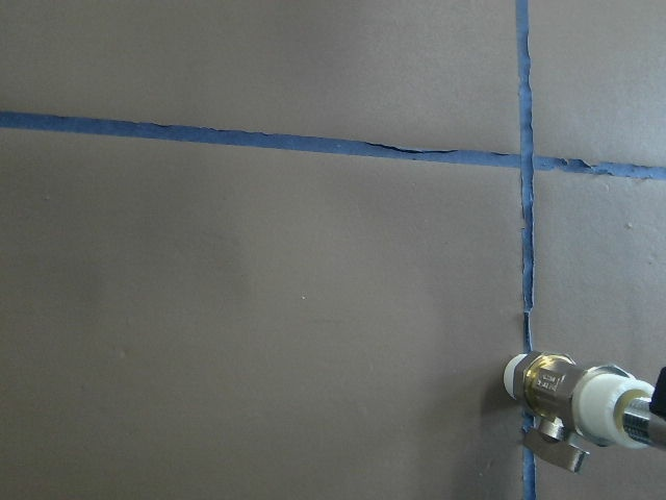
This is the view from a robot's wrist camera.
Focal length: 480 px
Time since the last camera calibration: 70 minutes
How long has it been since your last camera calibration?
It has been 70 minutes since the last camera calibration.
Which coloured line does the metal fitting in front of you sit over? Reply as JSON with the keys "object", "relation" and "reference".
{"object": "metal fitting", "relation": "over", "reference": "blue line"}
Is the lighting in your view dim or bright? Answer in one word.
Dim
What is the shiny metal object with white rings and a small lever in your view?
It looks like a small metal valve with a lever.
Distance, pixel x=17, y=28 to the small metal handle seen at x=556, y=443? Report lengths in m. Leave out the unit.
0.400
